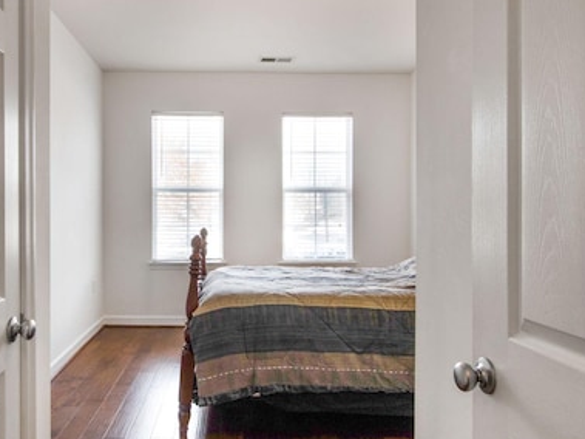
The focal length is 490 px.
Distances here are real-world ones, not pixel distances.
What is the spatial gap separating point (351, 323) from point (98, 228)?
3097 mm

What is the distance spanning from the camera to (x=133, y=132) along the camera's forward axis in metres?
4.96

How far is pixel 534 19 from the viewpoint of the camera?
0.81 m

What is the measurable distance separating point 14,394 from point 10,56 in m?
0.89

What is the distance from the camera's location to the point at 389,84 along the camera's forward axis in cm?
538

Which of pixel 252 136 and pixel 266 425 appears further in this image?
pixel 252 136

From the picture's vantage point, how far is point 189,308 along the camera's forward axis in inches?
117

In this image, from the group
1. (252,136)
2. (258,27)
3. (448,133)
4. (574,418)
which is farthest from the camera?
(252,136)

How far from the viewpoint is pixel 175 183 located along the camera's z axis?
5079mm

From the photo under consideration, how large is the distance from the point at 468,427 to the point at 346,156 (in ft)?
14.5

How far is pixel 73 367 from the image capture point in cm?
360

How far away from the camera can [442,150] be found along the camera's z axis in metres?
1.24

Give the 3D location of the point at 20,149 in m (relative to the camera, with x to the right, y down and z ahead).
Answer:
(-0.74, -0.19, 1.26)

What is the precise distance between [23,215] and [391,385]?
203cm

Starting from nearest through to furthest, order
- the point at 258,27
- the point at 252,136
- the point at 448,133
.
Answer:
the point at 448,133
the point at 258,27
the point at 252,136

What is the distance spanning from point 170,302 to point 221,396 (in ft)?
8.91

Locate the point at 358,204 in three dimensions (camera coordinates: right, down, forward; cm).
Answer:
(68, -16, 539)

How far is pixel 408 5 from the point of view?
12.0 ft

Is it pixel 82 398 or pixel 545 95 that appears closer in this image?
pixel 545 95

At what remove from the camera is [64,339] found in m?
3.65

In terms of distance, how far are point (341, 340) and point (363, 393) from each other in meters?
0.31

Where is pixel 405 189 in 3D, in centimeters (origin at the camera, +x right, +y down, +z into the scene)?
(116, -32, 543)

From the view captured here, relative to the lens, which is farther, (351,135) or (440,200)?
(351,135)
